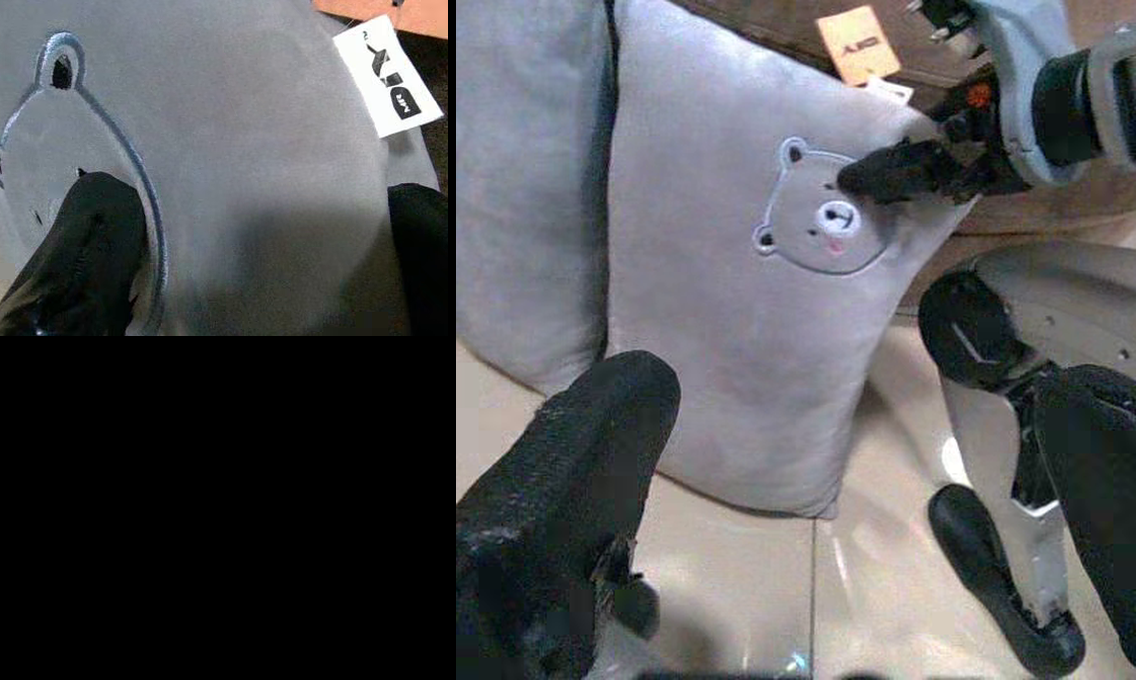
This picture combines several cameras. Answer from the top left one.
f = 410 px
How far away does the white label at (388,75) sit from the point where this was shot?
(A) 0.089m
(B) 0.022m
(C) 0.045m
(A)

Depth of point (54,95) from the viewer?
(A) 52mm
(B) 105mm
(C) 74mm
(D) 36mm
(B)

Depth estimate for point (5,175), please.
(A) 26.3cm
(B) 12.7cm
(B)

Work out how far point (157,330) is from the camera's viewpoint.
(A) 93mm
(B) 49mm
(A)

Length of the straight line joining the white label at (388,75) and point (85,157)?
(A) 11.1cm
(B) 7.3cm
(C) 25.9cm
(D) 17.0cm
(B)

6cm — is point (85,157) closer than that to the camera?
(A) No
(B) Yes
(A)

